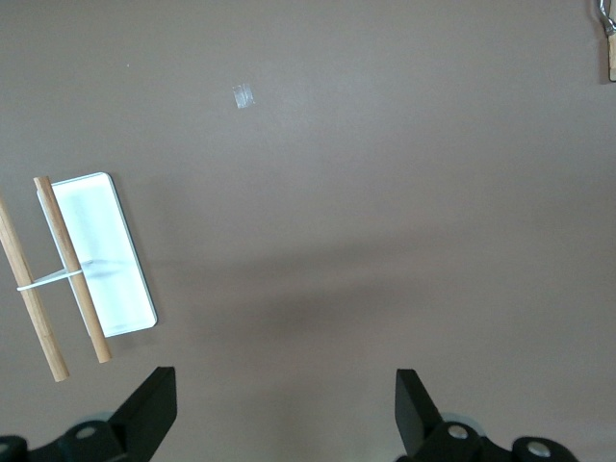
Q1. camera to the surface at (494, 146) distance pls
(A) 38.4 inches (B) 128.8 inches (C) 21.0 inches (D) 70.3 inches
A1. (C)

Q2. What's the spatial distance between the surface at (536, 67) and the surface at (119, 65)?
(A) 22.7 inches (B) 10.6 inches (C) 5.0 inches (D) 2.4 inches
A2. (A)

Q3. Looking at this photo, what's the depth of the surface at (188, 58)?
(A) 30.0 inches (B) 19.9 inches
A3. (B)

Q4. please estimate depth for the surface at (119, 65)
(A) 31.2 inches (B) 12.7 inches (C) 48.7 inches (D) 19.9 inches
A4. (D)

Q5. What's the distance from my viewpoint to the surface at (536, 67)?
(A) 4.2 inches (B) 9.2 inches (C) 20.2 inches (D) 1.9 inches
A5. (C)

